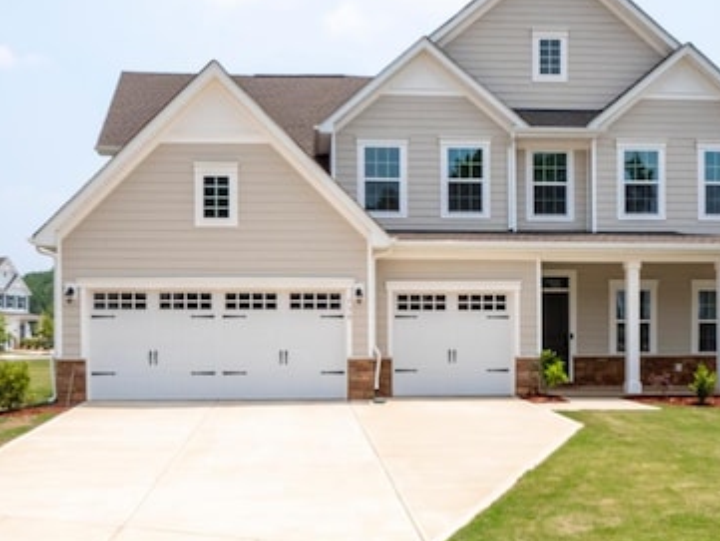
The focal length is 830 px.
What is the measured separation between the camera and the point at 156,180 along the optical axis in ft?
58.7

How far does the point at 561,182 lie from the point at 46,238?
40.9ft

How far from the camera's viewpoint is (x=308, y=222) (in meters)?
18.0

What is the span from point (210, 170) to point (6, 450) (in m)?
7.93

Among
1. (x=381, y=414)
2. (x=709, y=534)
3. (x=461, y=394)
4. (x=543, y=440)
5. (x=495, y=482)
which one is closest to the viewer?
(x=709, y=534)

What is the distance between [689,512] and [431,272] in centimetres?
1111

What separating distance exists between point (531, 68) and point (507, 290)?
6.48 meters

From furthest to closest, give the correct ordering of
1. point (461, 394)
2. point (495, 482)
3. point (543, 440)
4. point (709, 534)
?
point (461, 394), point (543, 440), point (495, 482), point (709, 534)

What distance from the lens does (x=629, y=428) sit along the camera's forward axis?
1366 centimetres

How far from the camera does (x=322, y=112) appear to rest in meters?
23.5

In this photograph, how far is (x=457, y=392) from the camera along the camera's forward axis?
1887cm

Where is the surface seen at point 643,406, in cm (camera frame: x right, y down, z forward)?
(594, 284, 1711)

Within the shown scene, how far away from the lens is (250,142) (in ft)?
58.8

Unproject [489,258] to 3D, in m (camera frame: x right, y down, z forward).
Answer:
(2.96, -0.27, 18.75)

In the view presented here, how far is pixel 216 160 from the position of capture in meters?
17.9

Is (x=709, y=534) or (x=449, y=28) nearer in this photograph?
(x=709, y=534)

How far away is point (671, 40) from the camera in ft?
71.0

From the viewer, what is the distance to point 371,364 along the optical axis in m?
18.0

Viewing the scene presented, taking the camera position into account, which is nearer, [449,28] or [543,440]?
[543,440]

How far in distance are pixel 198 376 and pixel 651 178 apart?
40.5ft

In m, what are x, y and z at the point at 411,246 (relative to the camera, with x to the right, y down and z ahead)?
(1.15, -0.53, 18.27)

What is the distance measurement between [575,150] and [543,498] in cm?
1416

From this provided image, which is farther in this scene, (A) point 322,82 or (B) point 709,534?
(A) point 322,82
